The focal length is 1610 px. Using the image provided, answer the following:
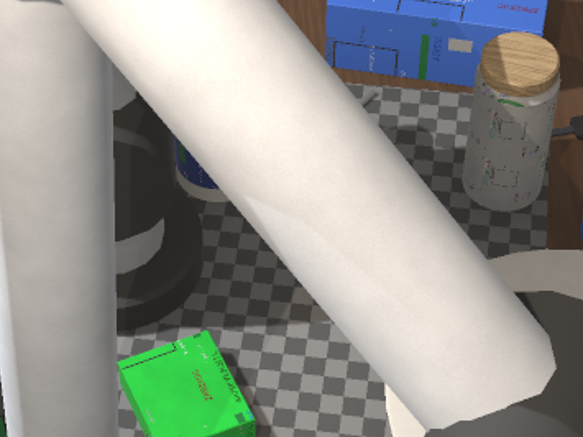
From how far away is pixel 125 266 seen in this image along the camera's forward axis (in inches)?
45.84

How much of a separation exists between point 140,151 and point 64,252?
36.8 cm

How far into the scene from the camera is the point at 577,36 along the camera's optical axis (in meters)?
1.388

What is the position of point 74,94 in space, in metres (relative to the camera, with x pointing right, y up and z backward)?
(-0.083, 0.048, -0.617)

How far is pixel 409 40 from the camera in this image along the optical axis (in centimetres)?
132.2

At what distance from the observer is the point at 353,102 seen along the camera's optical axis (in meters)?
0.571

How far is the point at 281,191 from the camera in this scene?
557mm

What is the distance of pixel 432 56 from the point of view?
4.365ft

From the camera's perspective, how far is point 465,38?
130.9 centimetres

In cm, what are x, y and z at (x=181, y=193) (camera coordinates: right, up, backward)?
(-8.4, 1.9, -122.4)

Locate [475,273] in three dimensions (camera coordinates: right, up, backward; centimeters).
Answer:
(6.6, -2.0, -57.9)

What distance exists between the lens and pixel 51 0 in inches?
22.62

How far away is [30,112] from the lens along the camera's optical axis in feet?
2.024
